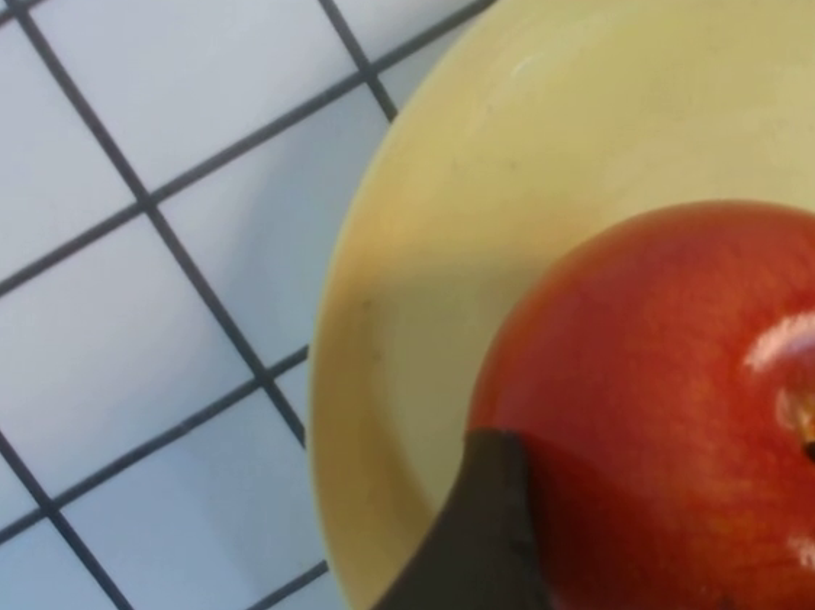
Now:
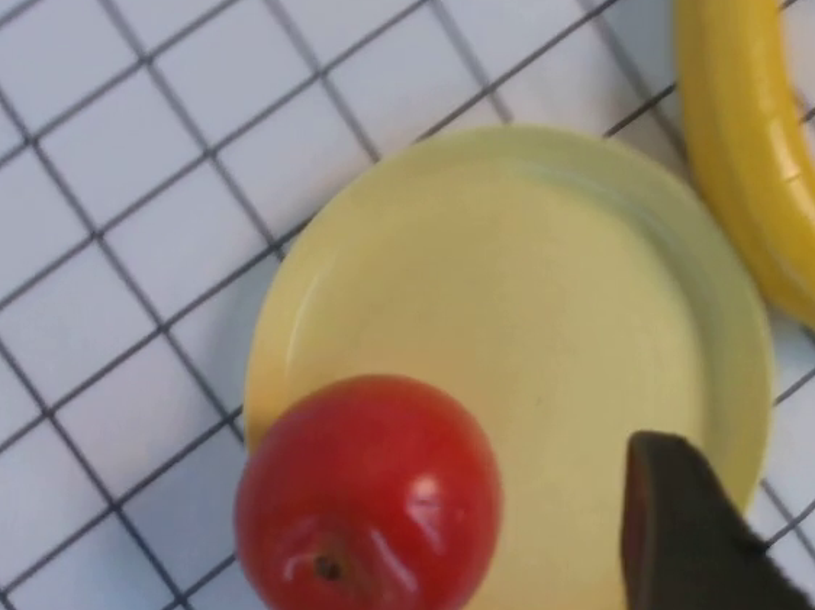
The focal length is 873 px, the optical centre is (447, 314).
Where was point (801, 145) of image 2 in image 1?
out of view
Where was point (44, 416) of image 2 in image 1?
out of view
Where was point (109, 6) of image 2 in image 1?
out of view
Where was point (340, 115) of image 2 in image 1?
out of view
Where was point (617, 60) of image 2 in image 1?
out of view
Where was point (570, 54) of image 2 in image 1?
out of view
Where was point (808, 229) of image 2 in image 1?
out of view
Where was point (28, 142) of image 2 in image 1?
out of view
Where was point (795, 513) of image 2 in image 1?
out of view
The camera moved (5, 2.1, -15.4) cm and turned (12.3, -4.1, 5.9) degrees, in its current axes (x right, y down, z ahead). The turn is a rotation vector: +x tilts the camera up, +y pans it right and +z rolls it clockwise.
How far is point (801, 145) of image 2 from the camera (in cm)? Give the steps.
Match in image 1: out of view, so can't triangulate
Depth ≈ 30.3 cm
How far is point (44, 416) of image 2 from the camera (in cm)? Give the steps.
Match in image 1: out of view, so can't triangulate
Depth ≈ 33.9 cm
